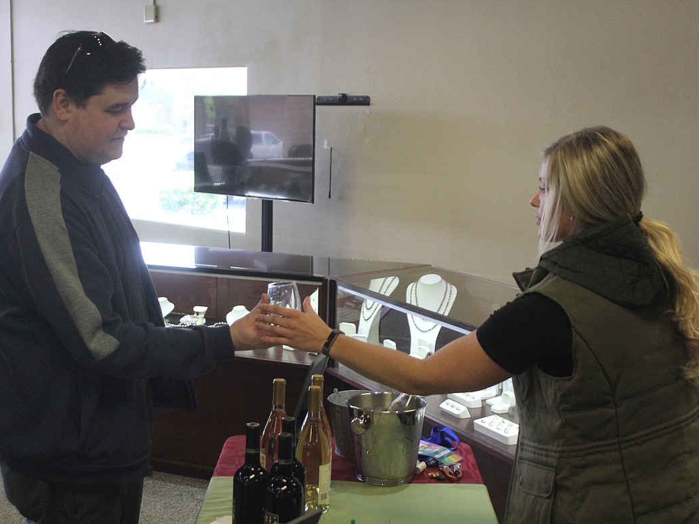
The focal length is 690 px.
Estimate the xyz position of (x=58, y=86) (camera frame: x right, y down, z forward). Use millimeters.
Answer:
(-620, -375, 1449)

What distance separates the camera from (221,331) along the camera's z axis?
5.25 feet

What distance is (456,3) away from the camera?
4.89 meters

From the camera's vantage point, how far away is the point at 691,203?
4.19 meters

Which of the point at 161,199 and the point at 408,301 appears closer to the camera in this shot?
the point at 408,301

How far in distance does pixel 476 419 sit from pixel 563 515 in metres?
1.14

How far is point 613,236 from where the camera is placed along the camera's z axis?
130 centimetres

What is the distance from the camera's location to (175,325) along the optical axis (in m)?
3.22

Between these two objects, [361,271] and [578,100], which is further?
[578,100]

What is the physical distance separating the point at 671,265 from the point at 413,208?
3.96 m

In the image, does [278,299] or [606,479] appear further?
[278,299]

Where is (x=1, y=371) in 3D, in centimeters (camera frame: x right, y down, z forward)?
(-75, 24, 145)

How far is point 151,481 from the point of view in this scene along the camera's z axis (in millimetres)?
3380

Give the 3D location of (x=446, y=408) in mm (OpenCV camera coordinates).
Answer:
(356, 536, 2519)

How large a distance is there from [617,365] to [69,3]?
7.09 meters

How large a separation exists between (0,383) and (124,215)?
0.46 meters

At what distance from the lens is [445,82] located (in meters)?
4.99

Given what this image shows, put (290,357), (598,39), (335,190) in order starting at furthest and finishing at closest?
(335,190) > (598,39) > (290,357)

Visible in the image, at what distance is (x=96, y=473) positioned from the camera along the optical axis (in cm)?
148

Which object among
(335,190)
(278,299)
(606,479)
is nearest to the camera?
(606,479)

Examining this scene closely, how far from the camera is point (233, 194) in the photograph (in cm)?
551

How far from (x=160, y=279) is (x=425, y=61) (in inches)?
109

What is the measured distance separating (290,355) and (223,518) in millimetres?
1727
